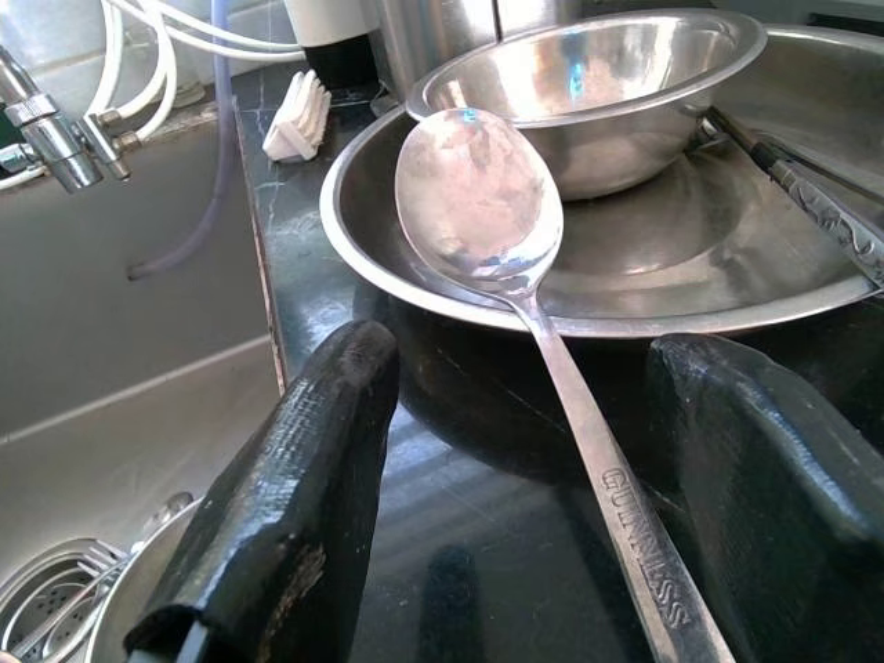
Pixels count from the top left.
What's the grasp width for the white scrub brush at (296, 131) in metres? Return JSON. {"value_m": 0.025}
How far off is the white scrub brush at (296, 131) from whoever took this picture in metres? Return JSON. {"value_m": 0.292}
